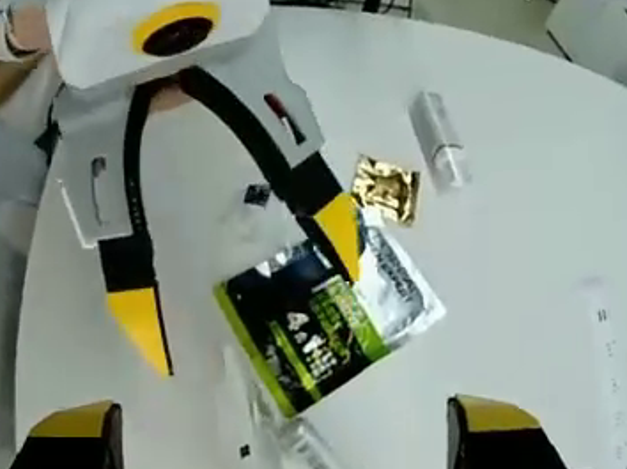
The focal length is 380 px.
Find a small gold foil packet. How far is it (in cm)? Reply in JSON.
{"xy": [385, 186], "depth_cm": 34.9}
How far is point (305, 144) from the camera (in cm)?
16.6
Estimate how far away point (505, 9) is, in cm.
202.3
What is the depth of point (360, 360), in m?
0.28
